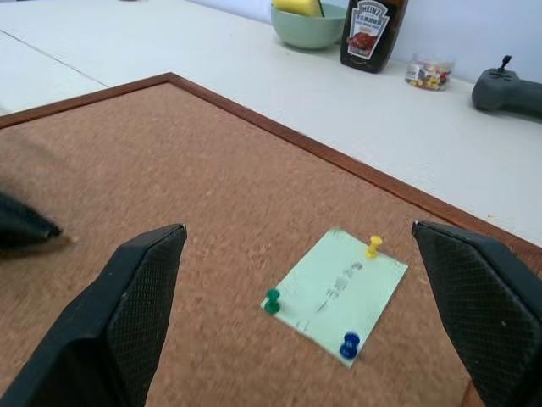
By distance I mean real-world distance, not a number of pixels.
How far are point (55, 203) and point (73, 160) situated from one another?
0.05 meters

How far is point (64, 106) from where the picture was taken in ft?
0.99

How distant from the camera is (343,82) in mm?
440

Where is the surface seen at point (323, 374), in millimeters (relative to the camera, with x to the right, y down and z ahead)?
(24, 73, 143)

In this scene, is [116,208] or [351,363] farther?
[116,208]

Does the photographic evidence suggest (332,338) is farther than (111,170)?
No

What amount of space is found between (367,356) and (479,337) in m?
0.09

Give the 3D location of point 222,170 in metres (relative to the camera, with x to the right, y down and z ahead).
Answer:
(-0.034, -0.025, 0.249)

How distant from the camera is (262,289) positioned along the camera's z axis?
174 mm

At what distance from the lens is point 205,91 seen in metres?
0.35

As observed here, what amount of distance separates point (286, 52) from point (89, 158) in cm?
37.8

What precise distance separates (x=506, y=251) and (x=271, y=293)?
0.11 meters

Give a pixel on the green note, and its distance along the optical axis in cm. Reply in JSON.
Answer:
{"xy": [335, 291], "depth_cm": 17.5}

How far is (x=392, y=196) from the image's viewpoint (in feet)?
0.80

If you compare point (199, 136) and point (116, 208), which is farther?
point (199, 136)

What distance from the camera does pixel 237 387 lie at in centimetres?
13.6

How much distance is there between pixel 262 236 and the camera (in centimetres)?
20.2

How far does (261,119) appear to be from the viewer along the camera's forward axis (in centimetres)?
31.5
